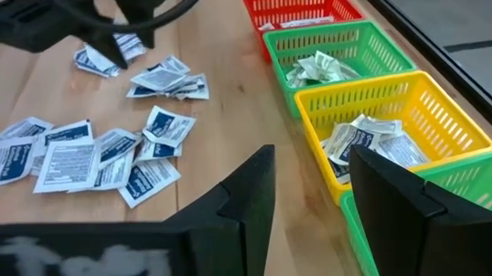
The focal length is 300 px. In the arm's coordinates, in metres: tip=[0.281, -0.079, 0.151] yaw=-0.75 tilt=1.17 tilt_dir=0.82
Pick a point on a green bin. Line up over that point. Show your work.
Green bin: pixel (352, 41)
Going straight down, the gripper lands: below the image
Error right in the image ≈ 0.073 m
Error up in the image ≈ 0.297 m
Image right, in the arm's axes = (cos(yaw), sin(yaw)) = (cos(-0.75), sin(-0.75)) = (0.732, -0.682)
Image up, in the arm's axes = (-sin(yaw), cos(yaw)) = (0.682, 0.732)
Move = error right × image right + error up × image up = 0.073 × (0.732, -0.682) + 0.297 × (0.682, 0.732) = (0.256, 0.168) m
Target = tip + move = (0.281, -0.079) + (0.256, 0.168) = (0.537, 0.089) m
Distance to move = √(0.256² + 0.168²) = 0.306 m
Lined up before the move (within 0.02 m)? 0.306 ≥ 0.02, so no
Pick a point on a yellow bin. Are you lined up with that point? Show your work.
Yellow bin: pixel (403, 97)
Going straight down, the gripper lands: below the image
Error right in the image ≈ 0.118 m
Error up in the image ≈ 0.190 m
Image right, in the arm's axes = (cos(yaw), sin(yaw)) = (cos(-0.75), sin(-0.75)) = (0.732, -0.682)
Image up, in the arm's axes = (-sin(yaw), cos(yaw)) = (0.682, 0.732)
Move = error right × image right + error up × image up = 0.118 × (0.732, -0.682) + 0.190 × (0.682, 0.732) = (0.216, 0.059) m
Target = tip + move = (0.281, -0.079) + (0.216, 0.059) = (0.497, -0.020) m
Distance to move = √(0.216² + 0.059²) = 0.224 m
Lined up (within 0.02 m)? 0.224 ≥ 0.02, so no
